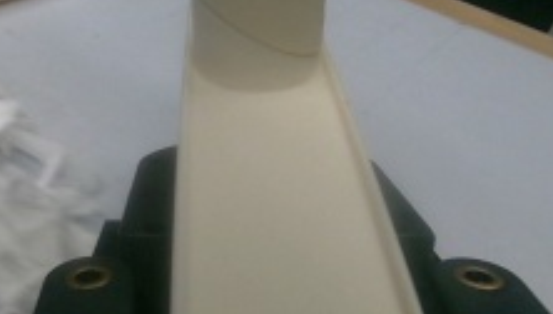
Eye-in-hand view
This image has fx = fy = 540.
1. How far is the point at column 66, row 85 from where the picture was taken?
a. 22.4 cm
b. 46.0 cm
a
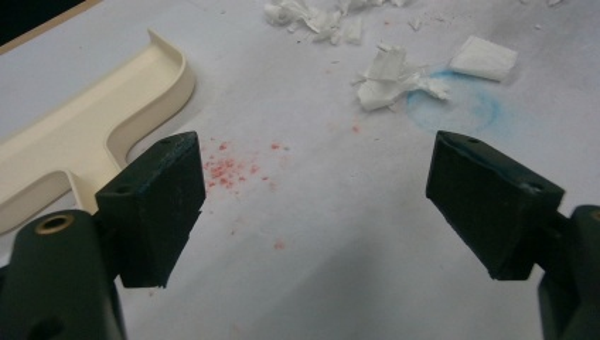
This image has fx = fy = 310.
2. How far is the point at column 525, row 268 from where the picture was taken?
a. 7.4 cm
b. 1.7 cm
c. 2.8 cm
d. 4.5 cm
a
